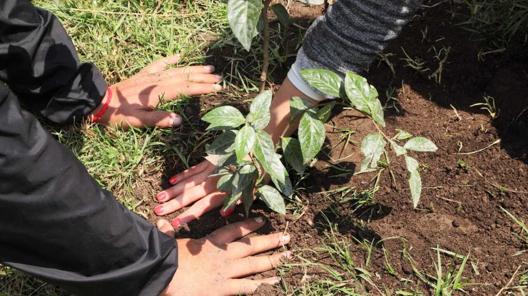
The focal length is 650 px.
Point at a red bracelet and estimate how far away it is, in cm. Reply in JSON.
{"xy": [103, 106], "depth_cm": 107.2}
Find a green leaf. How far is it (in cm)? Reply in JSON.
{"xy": [364, 96], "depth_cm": 77.9}
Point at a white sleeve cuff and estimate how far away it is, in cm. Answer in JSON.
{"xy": [302, 84], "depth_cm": 91.8}
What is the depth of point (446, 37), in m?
1.07
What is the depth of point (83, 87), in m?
1.05
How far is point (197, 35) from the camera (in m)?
1.17
